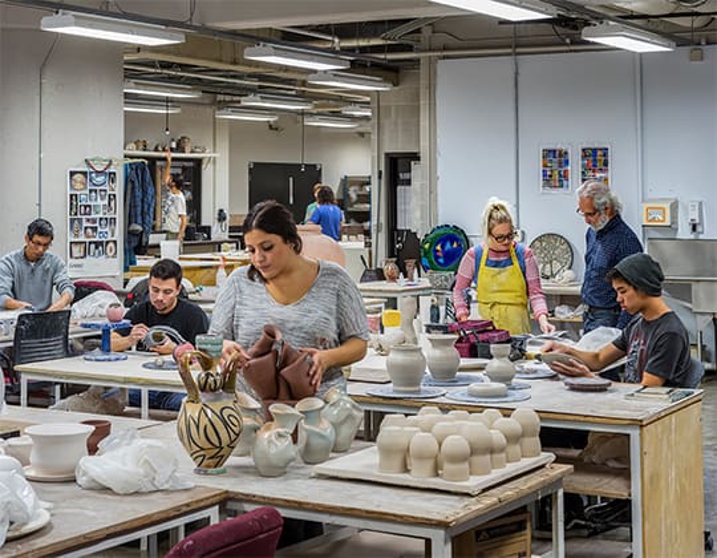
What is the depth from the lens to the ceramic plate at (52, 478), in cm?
349.1
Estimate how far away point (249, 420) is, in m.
3.793
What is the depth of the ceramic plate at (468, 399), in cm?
491.4
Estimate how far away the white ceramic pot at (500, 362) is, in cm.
515.6
